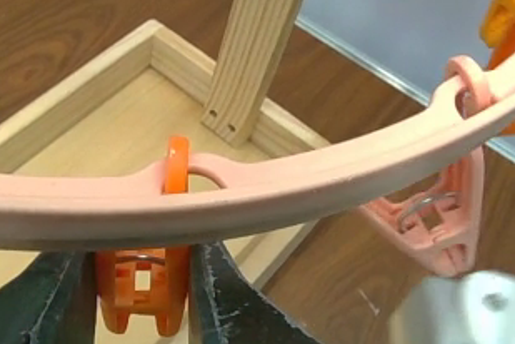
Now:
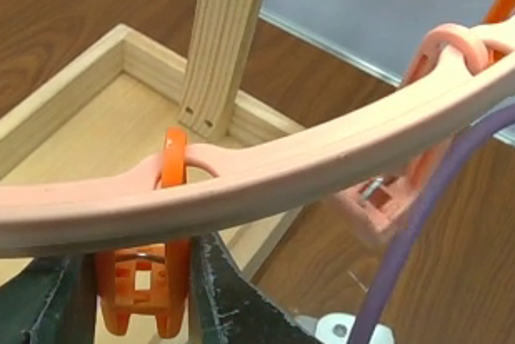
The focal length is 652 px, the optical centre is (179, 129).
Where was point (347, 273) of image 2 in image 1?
[357, 291]
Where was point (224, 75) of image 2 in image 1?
[252, 82]
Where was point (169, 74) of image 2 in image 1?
[196, 74]
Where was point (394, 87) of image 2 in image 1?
[420, 105]
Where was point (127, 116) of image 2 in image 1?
[150, 112]
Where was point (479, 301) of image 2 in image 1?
hidden
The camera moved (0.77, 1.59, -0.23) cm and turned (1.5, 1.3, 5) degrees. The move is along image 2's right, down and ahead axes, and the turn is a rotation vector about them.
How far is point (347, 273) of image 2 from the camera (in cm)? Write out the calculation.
Match in image 1: (357, 291)
Lens distortion: small
Corrected for the turn = (357, 291) rotated by (-1.5, -1.3, -5) degrees = (356, 293)
Shift in y = 293 - 273 = 20 px
Pixels from centre = 293 - 129 = 164 px
Depth = (focal length * move down - pixels from centre * move ahead) / shift = (652 * 1.59 - 164 * (-0.23)) / 20 = (1036.68 - (-37.72)) / 20 = 1074.4 / 20 = 53.7 cm
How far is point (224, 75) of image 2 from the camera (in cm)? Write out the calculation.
Match in image 1: (252, 82)
Lens distortion: small
Corrected for the turn = (252, 82) rotated by (-1.5, -1.3, -5) degrees = (233, 94)
Shift in y = 94 - 75 = 19 px
Pixels from centre = 94 - 129 = -35 px
Depth = (focal length * move down - pixels from centre * move ahead) / shift = (652 * 1.59 - (-35) * (-0.23)) / 19 = (1036.68 - 8.05) / 19 = 1028.63 / 19 = 54.1 cm
